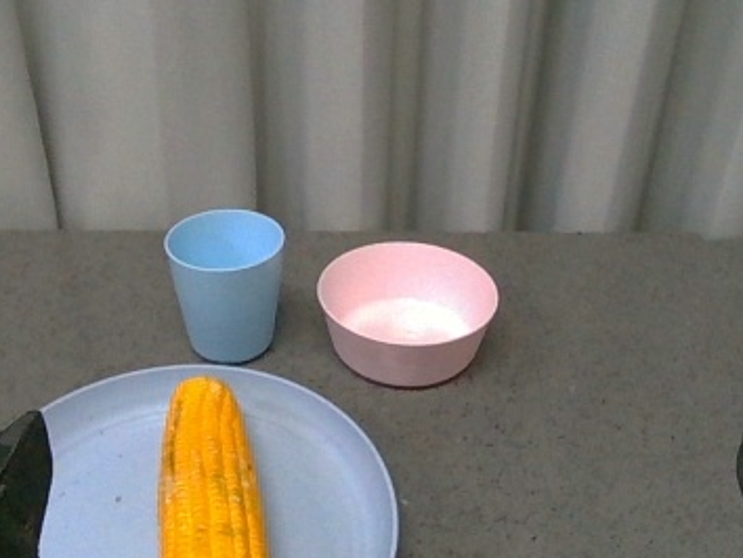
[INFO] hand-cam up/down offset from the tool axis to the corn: Down: 23.0 centimetres
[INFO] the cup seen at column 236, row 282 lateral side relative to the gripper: Left
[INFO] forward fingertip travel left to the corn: 18.6 centimetres
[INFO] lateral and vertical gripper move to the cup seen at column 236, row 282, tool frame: Left: 5.5 centimetres / down: 21.0 centimetres
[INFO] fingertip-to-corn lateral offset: Left: 5.2 centimetres
